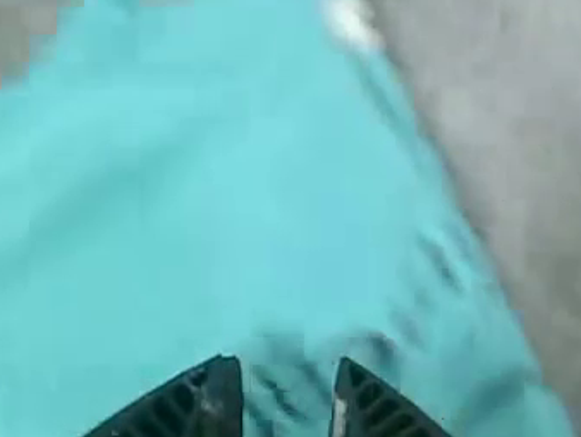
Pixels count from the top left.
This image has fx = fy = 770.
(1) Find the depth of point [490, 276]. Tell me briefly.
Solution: About 18.2 cm.
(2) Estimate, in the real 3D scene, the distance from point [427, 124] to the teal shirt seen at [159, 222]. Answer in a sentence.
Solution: My estimate is 6.4 cm.
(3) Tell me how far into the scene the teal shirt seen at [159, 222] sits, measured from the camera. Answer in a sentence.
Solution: The camera is 16.5 cm from the teal shirt seen at [159, 222].
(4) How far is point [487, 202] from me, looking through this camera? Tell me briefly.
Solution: Close to 18.1 cm.
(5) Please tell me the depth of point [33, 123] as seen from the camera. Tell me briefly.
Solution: Maybe 16.0 cm.
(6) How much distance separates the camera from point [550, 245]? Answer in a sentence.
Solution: The depth is 18.4 cm.
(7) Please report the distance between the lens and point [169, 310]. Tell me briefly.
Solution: About 16.7 cm.
